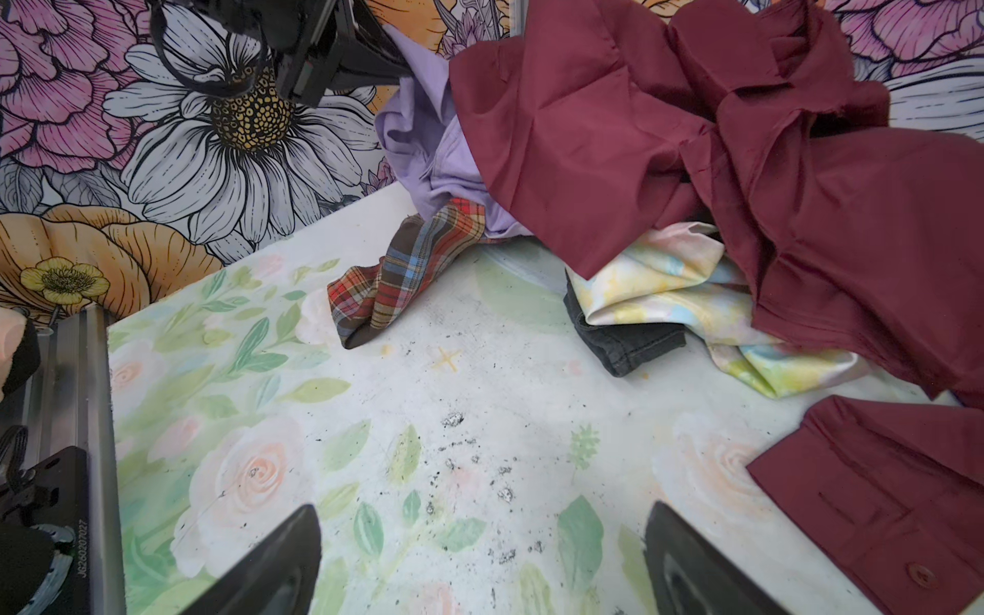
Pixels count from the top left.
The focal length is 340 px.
1. Would tapping the pale floral cloth at x=671, y=280 from the right move it closer to the middle of the image?
Yes
2. Poking the pale floral cloth at x=671, y=280 so it moves toward the image's vertical centre line: right or left side?
Right
